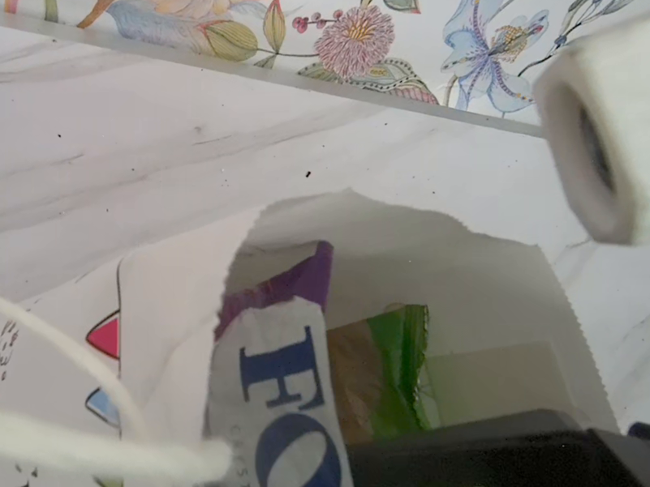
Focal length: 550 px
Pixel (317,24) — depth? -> ~23.7 inches
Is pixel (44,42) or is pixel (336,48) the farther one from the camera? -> pixel (336,48)
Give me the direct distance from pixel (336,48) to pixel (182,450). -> ~23.5 inches
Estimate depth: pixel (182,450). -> ~3.5 inches
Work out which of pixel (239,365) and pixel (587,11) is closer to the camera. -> pixel (239,365)
